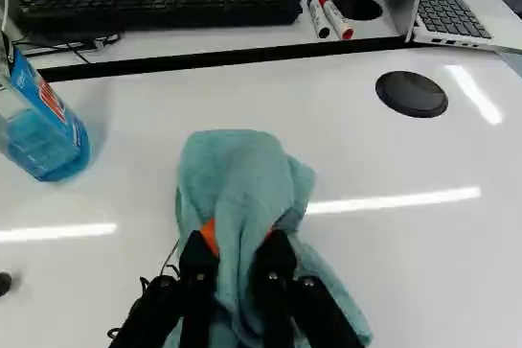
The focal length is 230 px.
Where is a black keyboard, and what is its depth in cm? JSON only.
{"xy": [97, 11], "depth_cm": 34.7}
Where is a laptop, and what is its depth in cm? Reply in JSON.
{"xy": [452, 9], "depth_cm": 37.6}
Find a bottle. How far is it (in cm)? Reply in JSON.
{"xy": [1, 82], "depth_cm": 16.3}
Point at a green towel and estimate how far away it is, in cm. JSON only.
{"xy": [238, 178], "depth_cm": 13.7}
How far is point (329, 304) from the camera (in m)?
0.111
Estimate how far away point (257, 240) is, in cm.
12.2
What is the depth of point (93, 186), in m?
0.242
